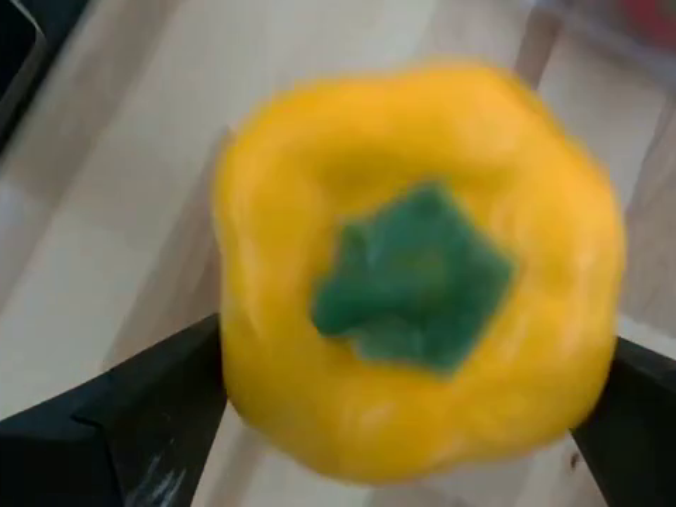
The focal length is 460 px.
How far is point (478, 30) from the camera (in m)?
0.154
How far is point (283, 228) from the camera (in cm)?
6.8
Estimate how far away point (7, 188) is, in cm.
13.4
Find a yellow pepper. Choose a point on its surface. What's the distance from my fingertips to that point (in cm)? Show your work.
Where the fingertips would meet: pixel (390, 335), depth ≈ 10.9 cm
Yellow pepper: pixel (418, 216), depth ≈ 6.5 cm
Ahead = object depth - fingertip depth = 6.5 - 10.9 = -4.4 cm
Right of the fingertips ≈ 0.0 cm
Down from the fingertips ≈ -2.4 cm
Distance = sqrt(ahead^2 + right^2 + down^2) = sqrt((-4.4)^2 + 0.0^2 + (-2.4)^2) = 5.0 cm
